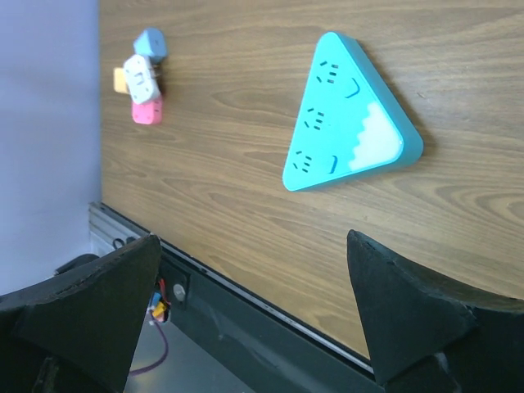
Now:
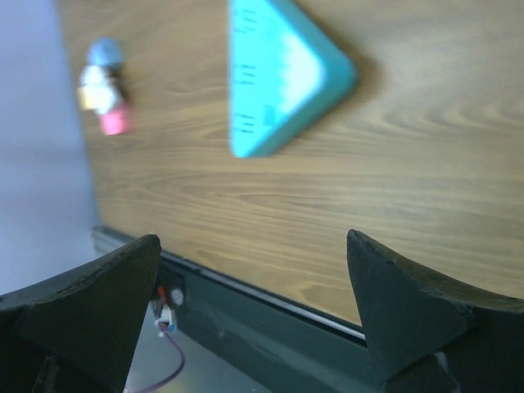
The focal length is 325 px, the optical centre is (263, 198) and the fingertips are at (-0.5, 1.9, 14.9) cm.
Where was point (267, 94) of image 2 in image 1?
[335, 145]
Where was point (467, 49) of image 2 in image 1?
out of view
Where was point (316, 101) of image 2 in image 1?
[384, 167]
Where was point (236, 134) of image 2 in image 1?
[287, 166]
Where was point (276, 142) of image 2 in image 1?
[327, 184]
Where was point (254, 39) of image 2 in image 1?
[332, 91]
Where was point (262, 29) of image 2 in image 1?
[342, 84]
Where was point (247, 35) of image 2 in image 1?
[326, 85]
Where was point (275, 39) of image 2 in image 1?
[358, 101]
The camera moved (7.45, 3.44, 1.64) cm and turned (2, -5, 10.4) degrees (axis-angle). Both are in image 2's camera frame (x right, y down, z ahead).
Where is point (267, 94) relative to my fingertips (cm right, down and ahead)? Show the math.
In image 1: (335, 145)
Lens distortion: small
With the camera's turn undone = (335, 145) rotated by (-2, 5, -10.4) degrees = (355, 141)
Parallax in x = 355 - 267 = 88 px
Pixels from centre = 355 - 263 = 92 px
Depth = (focal length · move right - pixels from centre · move ahead) / parallax = (325 · 7.45 - 92 · 1.64) / 88 = (2421.25 - 150.88) / 88 = 2270.37 / 88 = 25.8 cm
Right of the camera = (x - centre x) · depth / focal length = (267 - 263) · 25.8 / 325 = 0.3 cm
Down from the camera = (y - centre y) · depth / focal length = (94 - 198) · 25.8 / 325 = -8.3 cm
Offset = (right, down, depth) - fingertips = (0.3, -8.3, 25.8) - (-0.5, 1.9, 14.9) = (0.8, -10.2, 10.9) cm
If I closed now, would that point be between the fingertips? no
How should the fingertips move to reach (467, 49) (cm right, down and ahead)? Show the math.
In image 1: out of view, so can't triangulate
Depth by eye ≈ 19.7 cm
Right of the camera ≈ 12.6 cm
Down from the camera ≈ -9.2 cm
Offset = (right, down, depth) - fingertips = (12.6, -9.2, 19.7) - (-0.5, 1.9, 14.9) = (13.1, -11.1, 4.8) cm
If I closed now, would that point be between the fingertips? no
